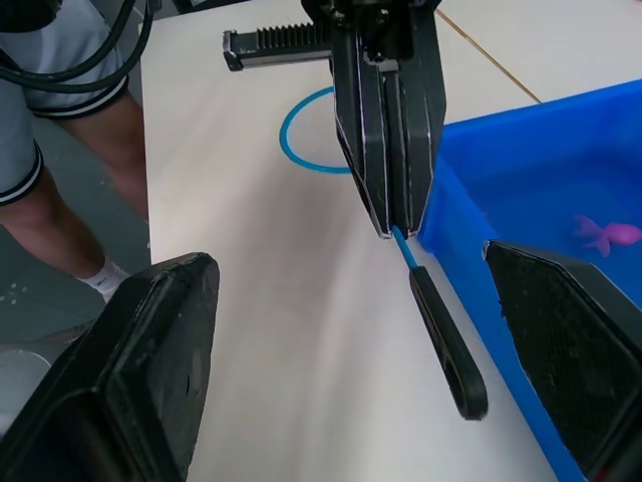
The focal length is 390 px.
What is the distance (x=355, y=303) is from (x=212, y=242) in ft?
0.437

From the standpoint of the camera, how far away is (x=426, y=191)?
0.120m

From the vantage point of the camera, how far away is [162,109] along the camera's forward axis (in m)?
0.459

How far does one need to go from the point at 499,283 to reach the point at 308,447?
0.185m

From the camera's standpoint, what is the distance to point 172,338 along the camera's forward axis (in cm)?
6.5

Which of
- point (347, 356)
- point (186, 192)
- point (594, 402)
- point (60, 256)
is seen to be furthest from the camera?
point (60, 256)

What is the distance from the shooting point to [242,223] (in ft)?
1.124

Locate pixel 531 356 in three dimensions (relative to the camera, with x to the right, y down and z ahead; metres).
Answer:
(0.043, 0.025, 0.080)

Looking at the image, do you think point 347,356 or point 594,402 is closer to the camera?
point 594,402

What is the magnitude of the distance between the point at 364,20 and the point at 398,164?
5.1 cm

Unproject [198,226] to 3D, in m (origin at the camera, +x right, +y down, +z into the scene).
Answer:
(-0.109, -0.009, 0.345)

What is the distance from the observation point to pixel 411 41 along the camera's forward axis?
126 millimetres

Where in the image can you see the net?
[441,335]

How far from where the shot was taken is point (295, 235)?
0.329 metres

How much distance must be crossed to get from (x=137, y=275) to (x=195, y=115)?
16.27 inches

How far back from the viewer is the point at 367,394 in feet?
0.814

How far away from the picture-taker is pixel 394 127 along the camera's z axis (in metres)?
0.120

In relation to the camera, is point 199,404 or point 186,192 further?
point 186,192
